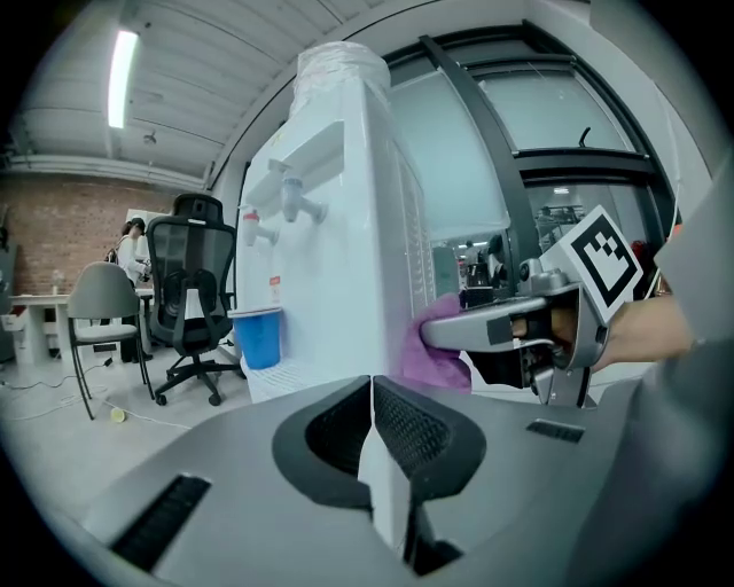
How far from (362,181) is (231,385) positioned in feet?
4.726

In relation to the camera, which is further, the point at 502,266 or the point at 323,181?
the point at 502,266

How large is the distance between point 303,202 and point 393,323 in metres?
0.165

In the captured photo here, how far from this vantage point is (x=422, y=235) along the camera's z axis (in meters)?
0.287

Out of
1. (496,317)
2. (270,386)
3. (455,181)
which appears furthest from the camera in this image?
(455,181)

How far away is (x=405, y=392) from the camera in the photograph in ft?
0.274

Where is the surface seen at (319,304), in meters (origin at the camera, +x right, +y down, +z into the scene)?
(-0.059, 0.012, 0.204)

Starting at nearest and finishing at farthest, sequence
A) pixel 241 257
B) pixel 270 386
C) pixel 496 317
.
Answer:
1. pixel 496 317
2. pixel 270 386
3. pixel 241 257

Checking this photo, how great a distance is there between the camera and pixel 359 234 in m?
0.135

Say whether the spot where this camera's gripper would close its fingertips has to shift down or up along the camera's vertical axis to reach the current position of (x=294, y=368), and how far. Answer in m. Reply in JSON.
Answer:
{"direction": "down", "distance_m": 0.045}

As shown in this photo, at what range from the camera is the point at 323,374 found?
19.8cm

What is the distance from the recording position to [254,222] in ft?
0.716

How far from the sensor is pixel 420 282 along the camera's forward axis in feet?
0.800

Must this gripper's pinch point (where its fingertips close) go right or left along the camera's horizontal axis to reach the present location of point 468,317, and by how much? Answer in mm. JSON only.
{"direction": "right", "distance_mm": 68}

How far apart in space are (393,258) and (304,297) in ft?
0.418

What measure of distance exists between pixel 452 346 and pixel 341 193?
199mm

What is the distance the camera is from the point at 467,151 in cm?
61.8

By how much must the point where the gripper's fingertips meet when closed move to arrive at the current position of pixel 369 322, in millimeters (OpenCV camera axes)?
(-7, -31, 22)

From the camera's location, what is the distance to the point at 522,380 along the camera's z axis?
12.8 centimetres

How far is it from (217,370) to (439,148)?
1.850m

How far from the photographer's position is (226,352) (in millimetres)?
1246

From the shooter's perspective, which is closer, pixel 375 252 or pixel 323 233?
pixel 375 252

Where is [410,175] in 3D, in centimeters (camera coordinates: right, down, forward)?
(7.0, -20.1, 25.7)

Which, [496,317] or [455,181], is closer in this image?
[496,317]

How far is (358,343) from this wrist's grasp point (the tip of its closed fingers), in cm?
3.5

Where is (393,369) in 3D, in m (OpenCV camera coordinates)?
(0.021, 0.063, 0.137)

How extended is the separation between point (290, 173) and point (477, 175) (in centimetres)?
83.0
